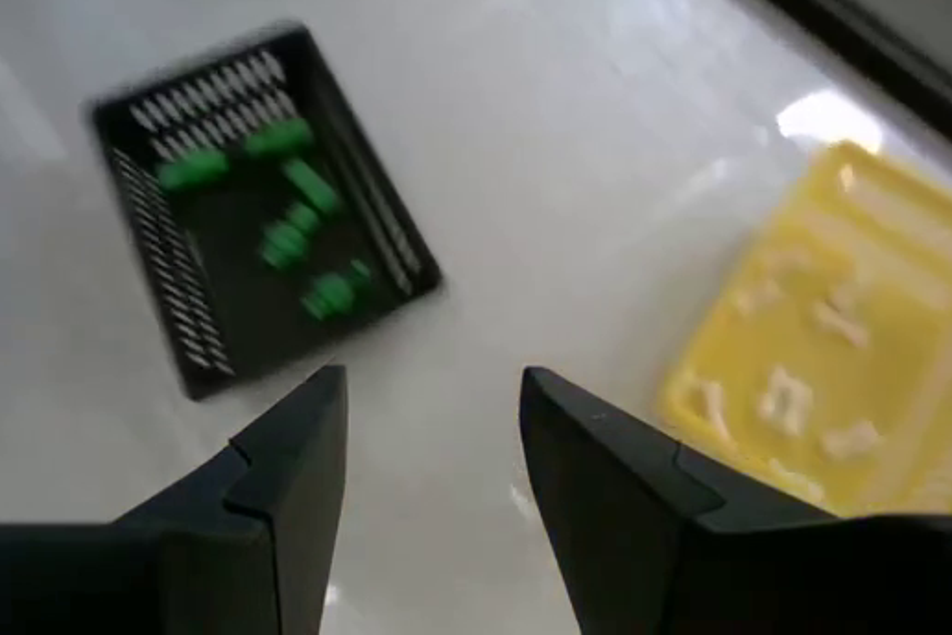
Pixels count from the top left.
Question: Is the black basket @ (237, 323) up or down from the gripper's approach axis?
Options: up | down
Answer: down

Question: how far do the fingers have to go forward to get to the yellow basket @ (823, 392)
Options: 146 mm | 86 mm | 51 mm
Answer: 146 mm

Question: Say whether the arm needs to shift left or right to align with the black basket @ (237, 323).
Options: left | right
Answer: left

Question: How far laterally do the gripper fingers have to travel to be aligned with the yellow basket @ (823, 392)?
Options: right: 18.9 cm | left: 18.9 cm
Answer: right: 18.9 cm

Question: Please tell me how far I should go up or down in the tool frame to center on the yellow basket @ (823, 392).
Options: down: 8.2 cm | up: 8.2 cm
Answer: down: 8.2 cm

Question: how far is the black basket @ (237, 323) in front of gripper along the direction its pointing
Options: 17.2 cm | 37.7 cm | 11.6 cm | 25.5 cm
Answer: 17.2 cm

